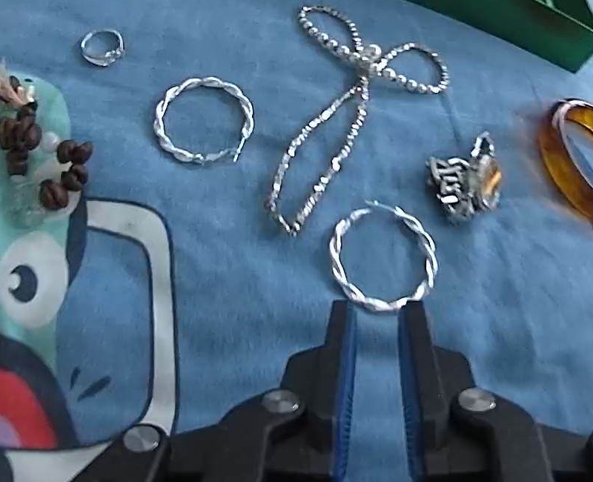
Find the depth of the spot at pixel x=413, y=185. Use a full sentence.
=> The distance from the camera to the spot at pixel x=413, y=185 is 17.6 centimeters.
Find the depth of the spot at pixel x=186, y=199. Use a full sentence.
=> The distance from the camera to the spot at pixel x=186, y=199 is 15.7 centimeters.
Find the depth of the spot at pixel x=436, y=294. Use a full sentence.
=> The distance from the camera to the spot at pixel x=436, y=294 is 16.0 centimeters.
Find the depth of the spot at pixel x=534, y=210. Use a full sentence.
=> The distance from the camera to the spot at pixel x=534, y=210 is 18.2 centimeters.
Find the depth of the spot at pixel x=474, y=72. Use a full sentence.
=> The distance from the camera to the spot at pixel x=474, y=72 is 21.0 centimeters.
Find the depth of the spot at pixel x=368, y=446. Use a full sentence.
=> The distance from the camera to the spot at pixel x=368, y=446 is 13.6 centimeters.
